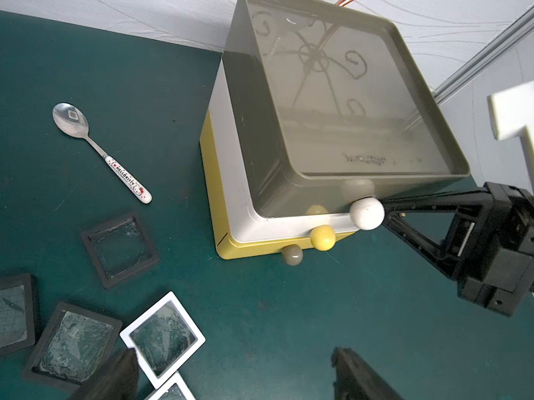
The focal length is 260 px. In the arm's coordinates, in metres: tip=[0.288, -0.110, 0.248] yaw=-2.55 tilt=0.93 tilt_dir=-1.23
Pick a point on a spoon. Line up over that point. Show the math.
Spoon: at (69, 117)
Spot straight below the gripper: (174, 349)
Gap right in the picture ≈ -0.163 m
Gap up in the picture ≈ 0.266 m
Picture right, in the arm's axes = (cos(yaw), sin(yaw)) = (cos(-2.55), sin(-2.55)) = (-0.830, -0.558)
Picture up, in the arm's axes = (-sin(yaw), cos(yaw)) = (0.558, -0.830)
Move = gap right × picture right + gap up × picture up = -0.163 × (-0.830, -0.558) + 0.266 × (0.558, -0.830) = (0.284, -0.130) m
New position = tip + move = (0.288, -0.110) + (0.284, -0.130) = (0.572, -0.240) m
Length of the move = √(0.284² + (-0.130)²) = 0.312 m
Lined up already (within 0.02 m)? 0.312 ≥ 0.02, so no
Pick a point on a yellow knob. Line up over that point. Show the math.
Yellow knob: at (321, 234)
Spot straight below the gripper: (174, 349)
Gap right in the picture ≈ 0.139 m
Gap up in the picture ≈ 0.108 m
Picture right, in the arm's axes = (cos(yaw), sin(yaw)) = (cos(-2.55), sin(-2.55)) = (-0.830, -0.558)
Picture up, in the arm's axes = (-sin(yaw), cos(yaw)) = (0.558, -0.830)
Move = gap right × picture right + gap up × picture up = 0.139 × (-0.830, -0.558) + 0.108 × (0.558, -0.830) = (-0.055, -0.167) m
New position = tip + move = (0.288, -0.110) + (-0.055, -0.167) = (0.233, -0.277) m
Length of the move = √((-0.055)² + (-0.167)²) = 0.176 m
Lined up already (within 0.02 m)? 0.176 ≥ 0.02, so no
